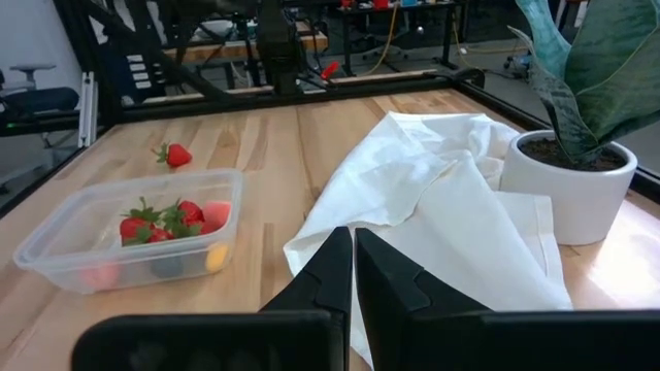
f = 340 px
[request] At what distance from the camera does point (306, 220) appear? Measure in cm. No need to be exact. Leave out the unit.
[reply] 35
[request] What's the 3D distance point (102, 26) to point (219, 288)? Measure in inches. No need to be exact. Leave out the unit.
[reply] 25
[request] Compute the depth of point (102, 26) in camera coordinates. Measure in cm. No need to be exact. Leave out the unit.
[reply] 65
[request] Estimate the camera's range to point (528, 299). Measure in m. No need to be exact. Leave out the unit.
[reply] 0.23
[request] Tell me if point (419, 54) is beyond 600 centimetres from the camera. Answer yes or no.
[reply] no
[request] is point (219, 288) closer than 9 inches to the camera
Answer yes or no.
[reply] no
